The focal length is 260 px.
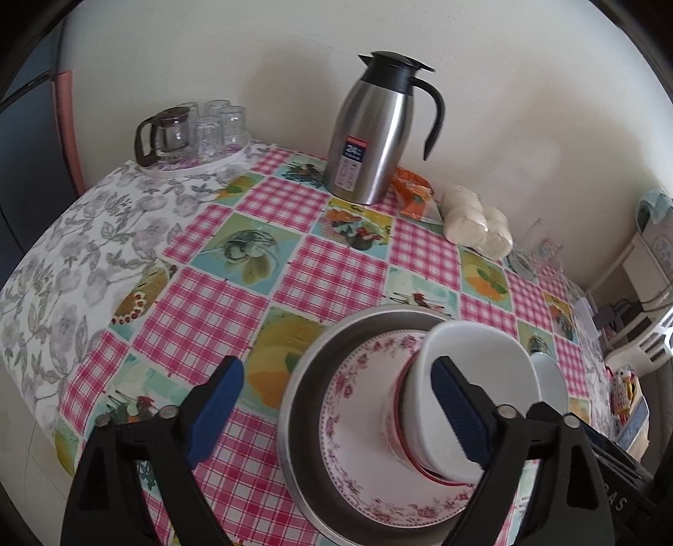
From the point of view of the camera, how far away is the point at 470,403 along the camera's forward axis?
7.5 centimetres

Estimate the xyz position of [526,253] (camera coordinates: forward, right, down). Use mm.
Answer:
(424, 394, -73)

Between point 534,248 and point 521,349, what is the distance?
38.1cm

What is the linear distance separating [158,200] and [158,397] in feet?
1.077

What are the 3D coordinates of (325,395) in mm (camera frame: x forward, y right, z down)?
(181, -7, 79)

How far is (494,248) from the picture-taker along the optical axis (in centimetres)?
41.3

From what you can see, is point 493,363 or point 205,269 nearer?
point 493,363

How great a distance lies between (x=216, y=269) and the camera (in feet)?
0.962

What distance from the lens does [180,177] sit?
393mm

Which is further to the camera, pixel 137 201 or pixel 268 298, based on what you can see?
pixel 137 201

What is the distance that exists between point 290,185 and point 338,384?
14.41 inches

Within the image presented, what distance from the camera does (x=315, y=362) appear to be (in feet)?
0.631

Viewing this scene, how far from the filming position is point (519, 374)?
15.3cm

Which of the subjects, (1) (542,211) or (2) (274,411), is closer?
(2) (274,411)

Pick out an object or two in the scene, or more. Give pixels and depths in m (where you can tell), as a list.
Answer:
- floral plate (358, 424): 0.190 m
- white square bowl (475, 370): 0.172 m
- round metal pan (307, 378): 0.184 m
- steel thermos jug (379, 126): 0.334 m
- small teapot (172, 134): 0.378 m
- small round white bowl (549, 382)

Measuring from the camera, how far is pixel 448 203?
0.436 meters

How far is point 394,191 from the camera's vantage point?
50.0 centimetres

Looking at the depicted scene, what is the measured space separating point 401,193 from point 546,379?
0.398 m
